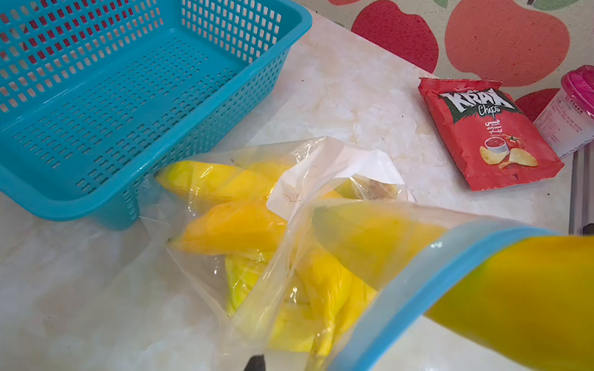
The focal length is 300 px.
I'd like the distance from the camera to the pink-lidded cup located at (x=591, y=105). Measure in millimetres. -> Somewhere near 388mm.
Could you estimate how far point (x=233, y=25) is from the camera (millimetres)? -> Around 443mm.
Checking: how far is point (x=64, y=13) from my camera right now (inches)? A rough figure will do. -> Point (x=64, y=13) sits about 14in away.
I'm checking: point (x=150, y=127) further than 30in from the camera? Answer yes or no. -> No
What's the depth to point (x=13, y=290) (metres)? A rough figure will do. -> About 0.27m from the camera.
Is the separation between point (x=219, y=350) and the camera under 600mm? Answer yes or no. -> Yes
